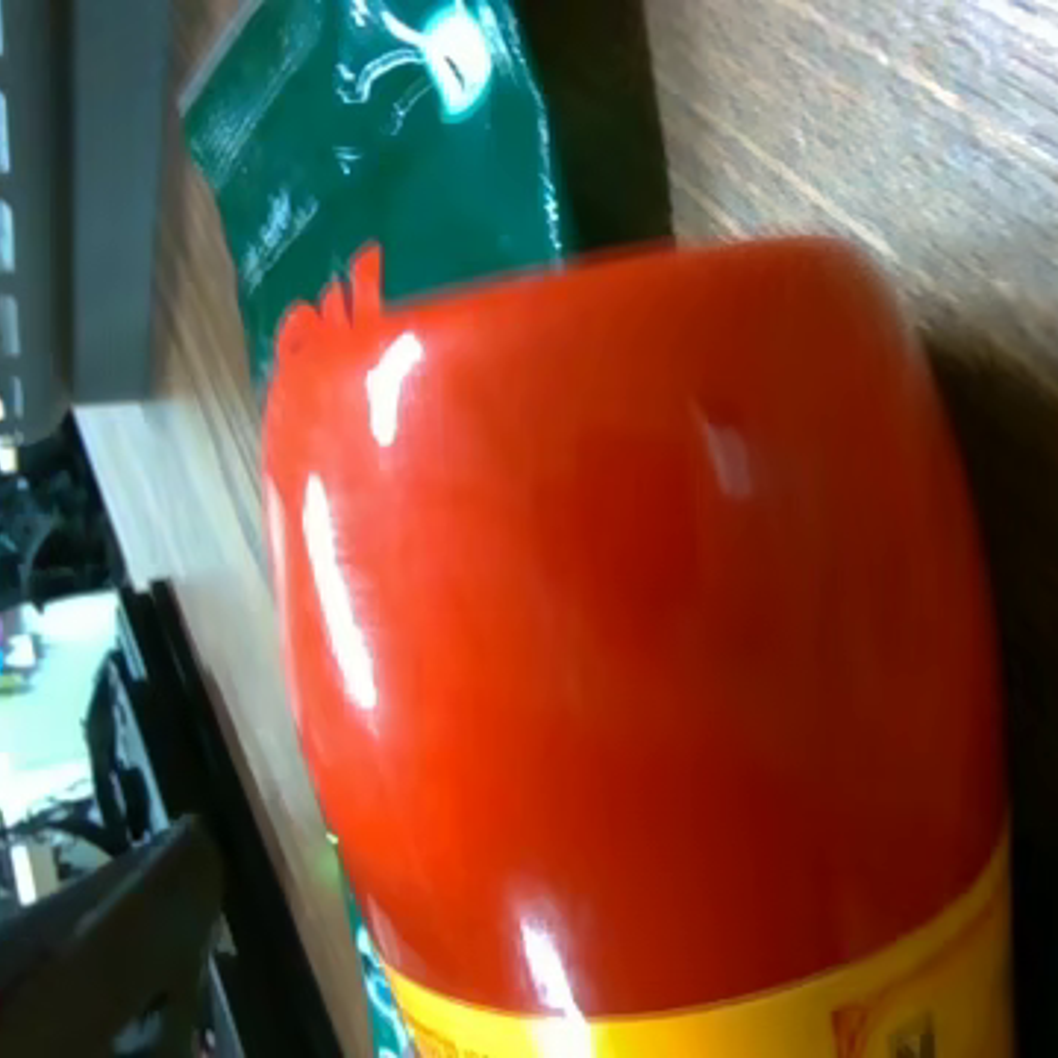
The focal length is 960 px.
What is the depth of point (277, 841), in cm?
32.4
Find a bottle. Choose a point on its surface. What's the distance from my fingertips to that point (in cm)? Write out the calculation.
Where the fingertips would meet: at (603, 875), depth ≈ 9.5 cm
Bottle: at (645, 648), depth ≈ 6.6 cm
Ahead = object depth - fingertip depth = 6.6 - 9.5 = -2.9 cm
Right of the fingertips ≈ 0.3 cm
Down from the fingertips ≈ -2.6 cm
Total distance = √(ahead² + right² + down²) = √((-2.9)² + 0.3² + (-2.6)²) = 3.9 cm
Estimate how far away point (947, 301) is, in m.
0.095
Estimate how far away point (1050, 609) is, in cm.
9.1
